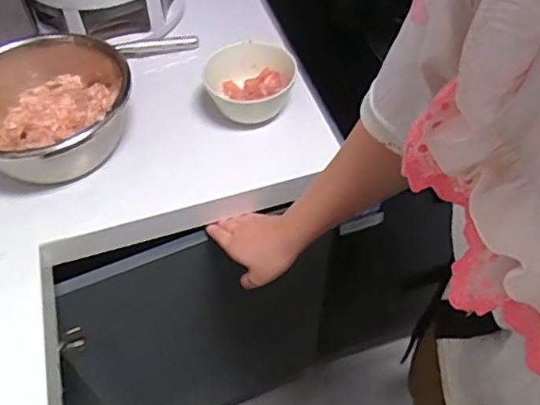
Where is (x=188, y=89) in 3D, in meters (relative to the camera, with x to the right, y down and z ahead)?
(-0.124, -0.172, 0.853)

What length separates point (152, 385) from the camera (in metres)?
0.994

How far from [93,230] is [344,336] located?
657 mm

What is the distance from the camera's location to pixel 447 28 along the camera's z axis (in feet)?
0.950

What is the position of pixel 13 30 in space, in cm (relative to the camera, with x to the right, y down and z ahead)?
(-43.8, -29.4, 94.6)

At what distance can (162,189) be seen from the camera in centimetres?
76.7

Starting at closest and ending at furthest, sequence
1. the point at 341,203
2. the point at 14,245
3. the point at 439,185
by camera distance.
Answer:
the point at 439,185
the point at 341,203
the point at 14,245

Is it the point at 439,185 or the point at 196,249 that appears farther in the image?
the point at 196,249

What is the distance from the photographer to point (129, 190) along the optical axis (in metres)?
0.741

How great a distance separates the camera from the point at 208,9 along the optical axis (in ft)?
3.588

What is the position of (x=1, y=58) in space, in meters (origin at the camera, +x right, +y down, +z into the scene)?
(-0.367, -0.197, 0.755)

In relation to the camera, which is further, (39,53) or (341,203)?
(39,53)

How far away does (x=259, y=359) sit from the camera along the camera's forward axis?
1.080 meters

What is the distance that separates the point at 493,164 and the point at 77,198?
55.7cm

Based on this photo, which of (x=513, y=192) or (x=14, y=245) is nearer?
(x=513, y=192)

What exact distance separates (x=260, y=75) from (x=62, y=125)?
0.276 metres

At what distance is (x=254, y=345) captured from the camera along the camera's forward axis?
102.5 cm

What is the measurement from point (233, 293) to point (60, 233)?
11.77 inches

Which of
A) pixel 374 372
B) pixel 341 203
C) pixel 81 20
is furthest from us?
pixel 374 372

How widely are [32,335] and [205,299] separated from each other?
11.66 inches

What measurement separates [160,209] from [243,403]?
0.744m

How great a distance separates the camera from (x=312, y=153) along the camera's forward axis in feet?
2.843

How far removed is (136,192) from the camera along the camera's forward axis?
74.4 centimetres
